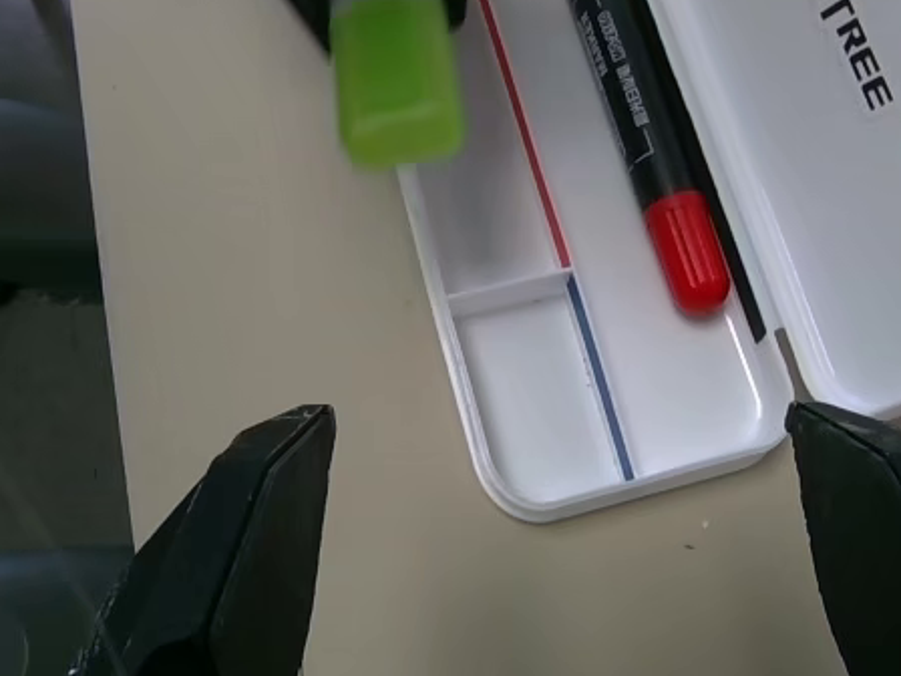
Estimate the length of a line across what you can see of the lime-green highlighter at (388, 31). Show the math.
Physical size ≈ 2.4 cm
Opposite edges: (331, 40), (446, 24)
Size in pixels = √((446 − 331)² + (40 − 24)²) = 116 px
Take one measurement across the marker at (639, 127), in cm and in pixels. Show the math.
Physical size ≈ 1.6 cm
Opposite edges: (616, 135), (670, 117)
Size in pixels = √((670 − 616)² + (135 − 117)²) = 57 px
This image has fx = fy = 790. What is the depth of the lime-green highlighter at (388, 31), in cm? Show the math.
Depth = focal length × physical size ÷ size in pixels = 790 × 2.4 ÷ 116 = 16.3 cm
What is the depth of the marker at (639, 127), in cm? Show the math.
Depth = focal length × physical size ÷ size in pixels = 790 × 1.6 ÷ 57 = 22.2 cm
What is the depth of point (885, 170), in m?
0.184
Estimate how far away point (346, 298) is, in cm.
22.2
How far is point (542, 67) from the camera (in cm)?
23.9
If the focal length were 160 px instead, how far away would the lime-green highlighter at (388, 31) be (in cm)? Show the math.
Depth = focal length × physical size ÷ size in pixels = 160 × 2.4 ÷ 116 = 3.3 cm
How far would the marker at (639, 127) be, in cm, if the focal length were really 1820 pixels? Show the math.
Depth = focal length × physical size ÷ size in pixels = 1820 × 1.6 ÷ 57 = 51.1 cm
